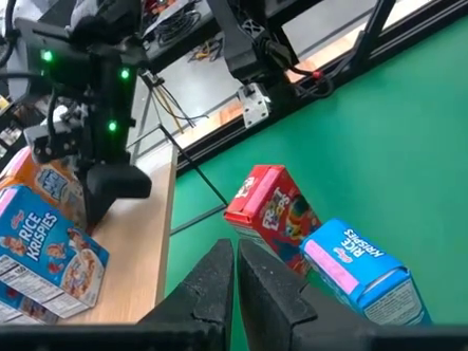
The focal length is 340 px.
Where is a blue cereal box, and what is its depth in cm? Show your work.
Location: (25, 244)
Endpoints: (18, 290), (65, 219)
Size in the image = √((65 − 18)² + (290 − 219)²) = 85 px
Physical size ≈ 7.9 cm
Depth = focal length × physical size / size in the image = 340 × 7.9 / 85 = 31.6 cm
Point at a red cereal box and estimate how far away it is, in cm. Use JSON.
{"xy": [269, 215], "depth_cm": 34.6}
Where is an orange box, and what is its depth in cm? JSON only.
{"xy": [47, 179], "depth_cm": 43.1}
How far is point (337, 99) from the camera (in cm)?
58.4
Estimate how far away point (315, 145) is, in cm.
54.2
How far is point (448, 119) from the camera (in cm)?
42.4
